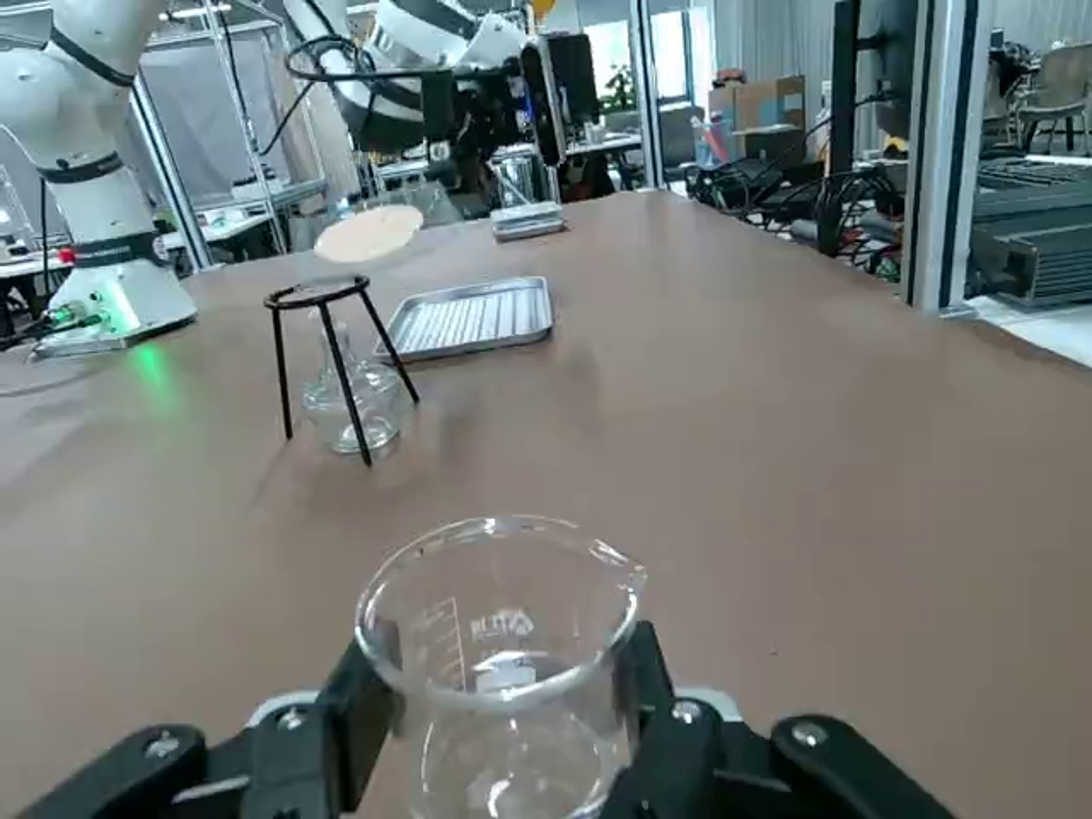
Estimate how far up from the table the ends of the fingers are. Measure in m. 0.11
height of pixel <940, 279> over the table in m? 0.03
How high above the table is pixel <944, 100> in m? 0.18
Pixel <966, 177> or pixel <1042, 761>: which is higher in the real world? pixel <966, 177>
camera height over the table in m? 0.22
